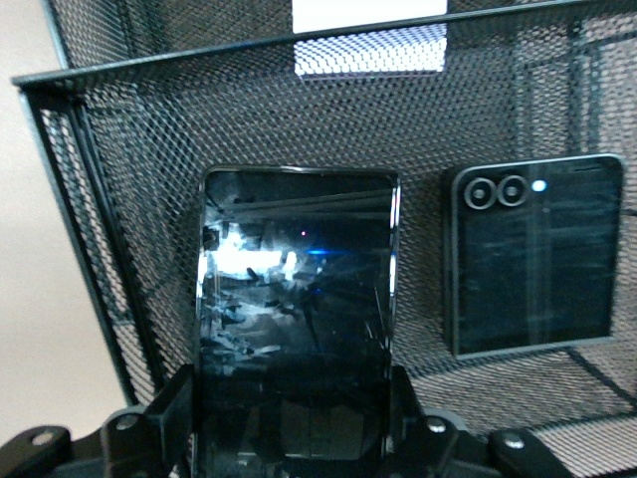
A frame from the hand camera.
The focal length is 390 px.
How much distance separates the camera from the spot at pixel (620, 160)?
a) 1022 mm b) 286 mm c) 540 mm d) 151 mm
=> d)
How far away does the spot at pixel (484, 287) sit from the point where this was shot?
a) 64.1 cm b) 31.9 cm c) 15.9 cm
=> c)
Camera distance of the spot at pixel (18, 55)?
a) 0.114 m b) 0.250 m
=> b)
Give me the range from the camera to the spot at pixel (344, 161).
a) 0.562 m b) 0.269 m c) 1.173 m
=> b)
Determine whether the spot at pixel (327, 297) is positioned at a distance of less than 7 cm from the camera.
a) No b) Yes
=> a)
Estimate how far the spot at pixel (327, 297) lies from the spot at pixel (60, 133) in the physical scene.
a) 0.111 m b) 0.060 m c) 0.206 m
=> a)
